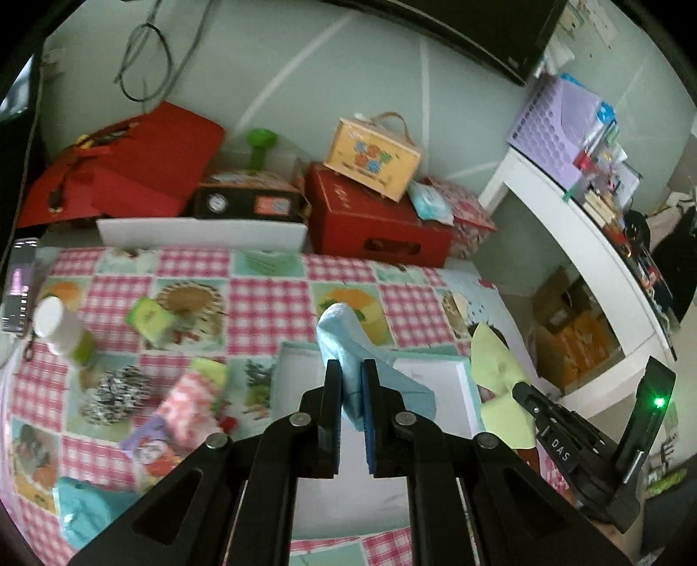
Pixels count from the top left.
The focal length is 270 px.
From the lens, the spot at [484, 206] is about 75 cm away.
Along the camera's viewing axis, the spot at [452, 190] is 72 cm out.
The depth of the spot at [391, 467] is 6 cm.
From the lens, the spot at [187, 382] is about 24 cm away.
